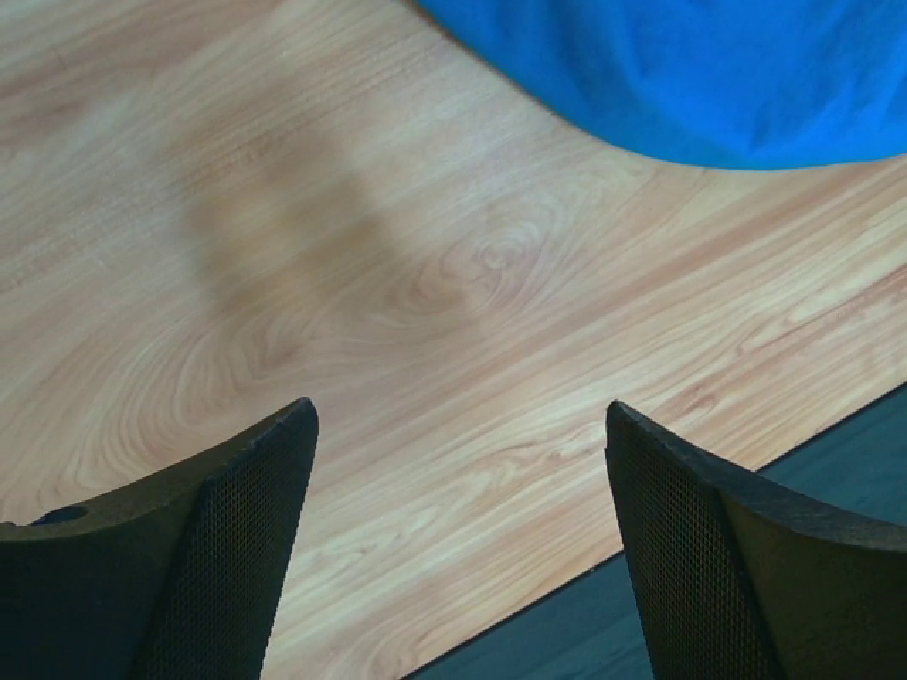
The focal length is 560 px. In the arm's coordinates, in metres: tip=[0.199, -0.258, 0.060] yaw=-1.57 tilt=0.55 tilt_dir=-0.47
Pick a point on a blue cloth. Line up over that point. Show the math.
Blue cloth: pixel (723, 84)
Going straight down, the gripper lands at: (421, 350)
Gap right in the picture: about 0.089 m
Gap up in the picture: about 0.086 m
Picture right, in the arm's axes = (cos(yaw), sin(yaw)) = (cos(-1.57), sin(-1.57)) = (0.001, -1.000)
Picture up, in the arm's axes = (-sin(yaw), cos(yaw)) = (1.000, 0.001)
Move = gap right * picture right + gap up * picture up = 0.089 * (0.001, -1.000) + 0.086 * (1.000, 0.001) = (0.086, -0.089) m
Goal = tip + move = (0.199, -0.258) + (0.086, -0.089) = (0.285, -0.347) m
Distance to move = sqrt(0.086^2 + (-0.089)^2) = 0.124 m
Lined up before the move (within 0.02 m)? 0.124 >= 0.02, so no
